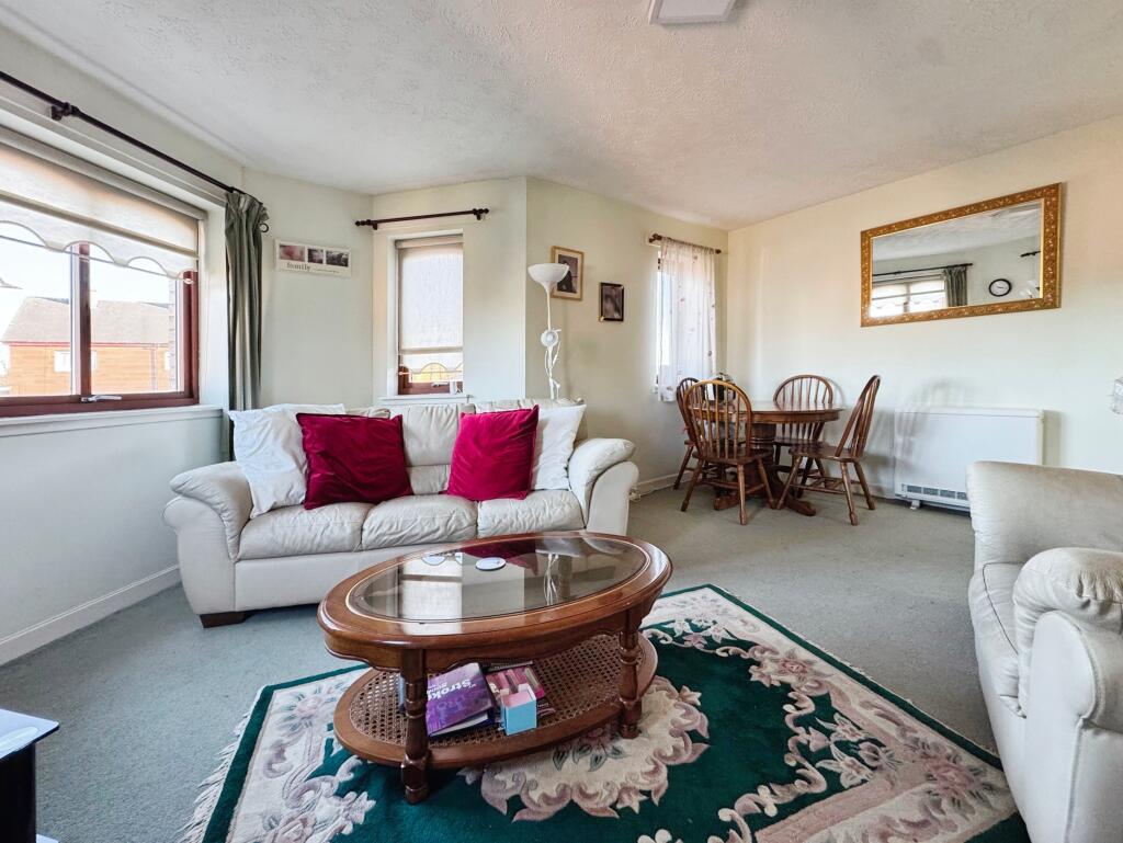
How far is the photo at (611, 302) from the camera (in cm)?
354.9
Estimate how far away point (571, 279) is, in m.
3.275
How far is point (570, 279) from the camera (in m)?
3.275
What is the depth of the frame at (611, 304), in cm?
354.9
